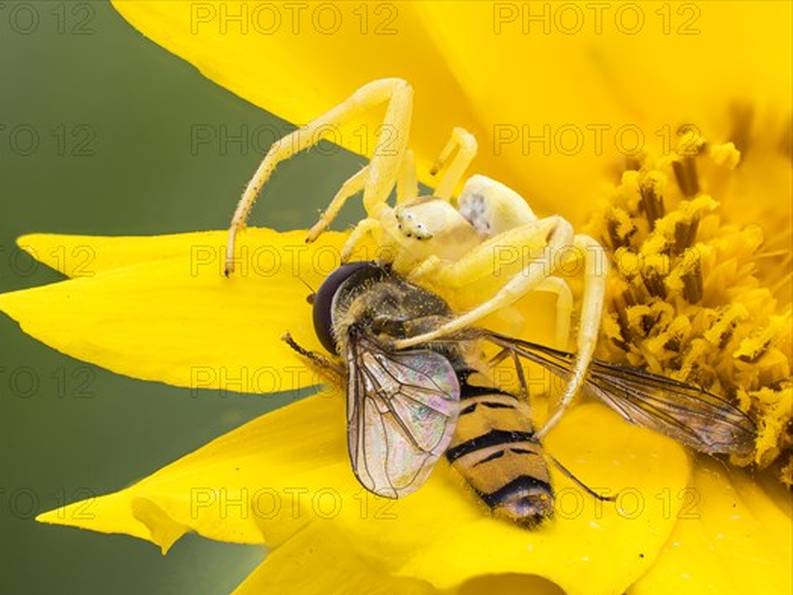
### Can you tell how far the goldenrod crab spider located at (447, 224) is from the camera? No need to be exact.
6 centimeters

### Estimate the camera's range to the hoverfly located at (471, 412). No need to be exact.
5 centimeters

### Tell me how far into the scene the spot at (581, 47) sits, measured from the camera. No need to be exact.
6 centimeters

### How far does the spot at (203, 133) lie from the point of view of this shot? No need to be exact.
6 centimeters

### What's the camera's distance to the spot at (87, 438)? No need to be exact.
6 centimeters

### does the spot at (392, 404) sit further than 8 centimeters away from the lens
nope

